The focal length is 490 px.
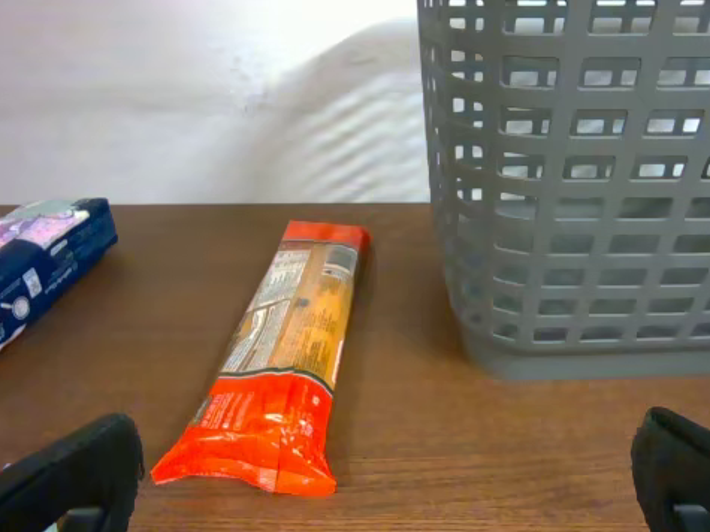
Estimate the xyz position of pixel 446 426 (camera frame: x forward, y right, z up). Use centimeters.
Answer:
(30.8, 5.9, -10.3)

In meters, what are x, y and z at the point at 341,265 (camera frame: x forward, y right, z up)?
(0.422, -0.011, 0.001)

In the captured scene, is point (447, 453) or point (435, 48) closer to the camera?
point (435, 48)

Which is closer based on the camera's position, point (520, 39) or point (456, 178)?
point (520, 39)

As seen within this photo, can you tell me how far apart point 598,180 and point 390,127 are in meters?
0.380

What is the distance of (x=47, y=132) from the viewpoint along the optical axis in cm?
61.5

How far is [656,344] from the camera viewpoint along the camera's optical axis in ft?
0.980

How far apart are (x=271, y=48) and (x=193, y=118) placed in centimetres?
12.8

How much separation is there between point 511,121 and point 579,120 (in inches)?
1.23

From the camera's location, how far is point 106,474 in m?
0.087

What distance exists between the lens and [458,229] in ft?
0.945

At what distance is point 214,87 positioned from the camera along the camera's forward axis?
571 millimetres

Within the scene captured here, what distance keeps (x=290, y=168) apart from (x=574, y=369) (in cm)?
41.9

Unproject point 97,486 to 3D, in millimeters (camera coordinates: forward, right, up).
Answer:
(84, -43, -37)

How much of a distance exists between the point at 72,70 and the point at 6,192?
0.654ft

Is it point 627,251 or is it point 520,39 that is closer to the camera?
point 520,39

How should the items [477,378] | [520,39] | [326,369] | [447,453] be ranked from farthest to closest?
[477,378] → [326,369] → [447,453] → [520,39]

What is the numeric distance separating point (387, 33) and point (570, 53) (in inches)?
14.68

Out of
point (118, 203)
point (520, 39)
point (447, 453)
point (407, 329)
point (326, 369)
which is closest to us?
point (520, 39)

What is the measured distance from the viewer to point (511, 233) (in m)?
0.257

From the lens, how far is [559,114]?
0.210m

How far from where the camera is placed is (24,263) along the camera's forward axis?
0.407 meters

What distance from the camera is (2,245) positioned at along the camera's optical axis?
0.415 metres
